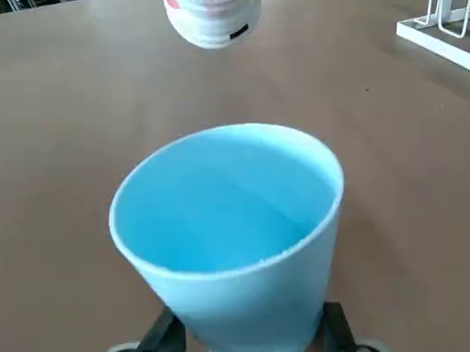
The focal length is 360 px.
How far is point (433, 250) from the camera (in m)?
0.189
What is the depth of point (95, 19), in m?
0.754
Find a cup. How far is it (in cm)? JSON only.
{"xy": [226, 235], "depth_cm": 16.7}
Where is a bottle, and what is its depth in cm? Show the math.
Pixel: (209, 5)
Endpoints: (165, 9), (260, 9)
Span in the image = 260 − 165 = 95 px
Actual span ≈ 6.3 cm
Distance from the camera = focal length × actual span ÷ span in the image = 360 × 6.3 ÷ 95 = 23.9 cm
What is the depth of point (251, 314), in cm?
10.5
